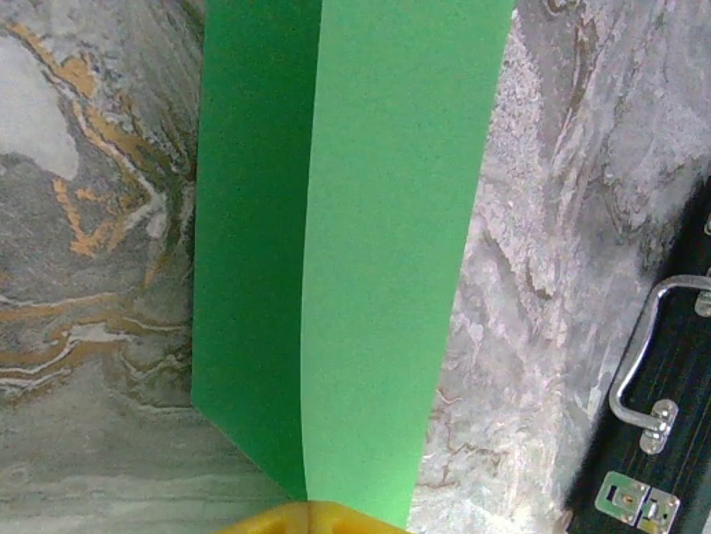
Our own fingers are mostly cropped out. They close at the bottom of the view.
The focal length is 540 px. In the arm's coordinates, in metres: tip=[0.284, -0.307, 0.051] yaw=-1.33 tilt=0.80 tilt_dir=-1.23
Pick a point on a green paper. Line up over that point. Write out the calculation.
Green paper: at (343, 131)
Spot straight below the gripper: (188, 450)
Error right in the picture ≈ 0.013 m
Error up in the picture ≈ 0.065 m
Picture right, in the arm's axes = (cos(yaw), sin(yaw)) = (cos(-1.33), sin(-1.33)) = (0.238, -0.971)
Picture up, in the arm's axes = (-sin(yaw), cos(yaw)) = (0.971, 0.238)
Move = error right * picture right + error up * picture up = 0.013 * (0.238, -0.971) + 0.065 * (0.971, 0.238) = (0.066, 0.003) m
Goal = tip + move = (0.284, -0.307) + (0.066, 0.003) = (0.350, -0.304) m
Distance to move = sqrt(0.066^2 + 0.003^2) = 0.066 m
Already lined up (within 0.02 m)? 0.066 >= 0.02, so no
